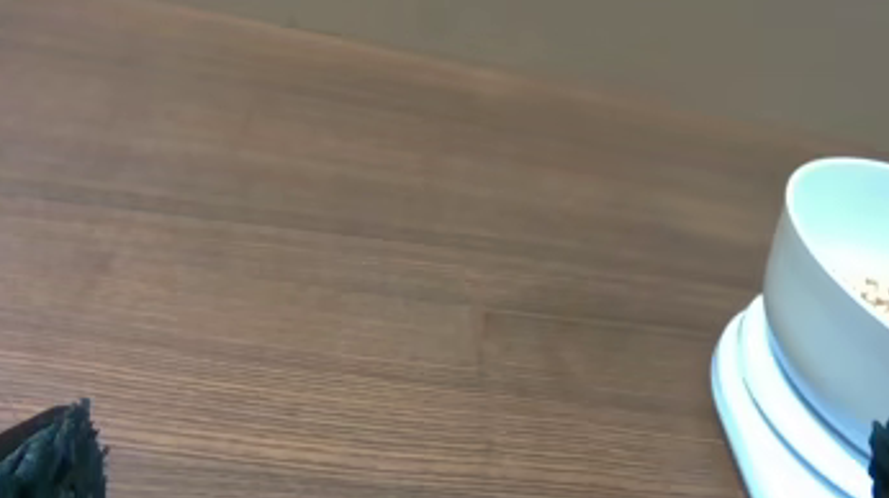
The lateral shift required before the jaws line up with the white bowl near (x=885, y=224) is 18.2 cm to the right.
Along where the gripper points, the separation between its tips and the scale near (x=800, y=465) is 16.6 cm.
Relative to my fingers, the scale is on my right.
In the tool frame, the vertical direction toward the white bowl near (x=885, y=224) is down.
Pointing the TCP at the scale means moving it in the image down.
